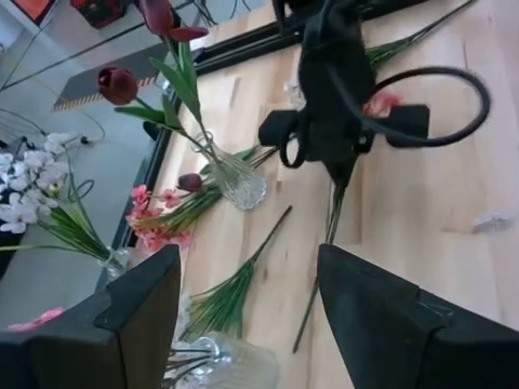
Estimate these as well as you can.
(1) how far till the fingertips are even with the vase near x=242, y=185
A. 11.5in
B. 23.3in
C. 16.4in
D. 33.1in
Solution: C. 16.4in
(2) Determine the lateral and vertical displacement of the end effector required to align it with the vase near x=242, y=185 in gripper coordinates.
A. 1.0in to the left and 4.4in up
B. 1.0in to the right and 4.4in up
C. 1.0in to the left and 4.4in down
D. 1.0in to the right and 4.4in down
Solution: D. 1.0in to the right and 4.4in down
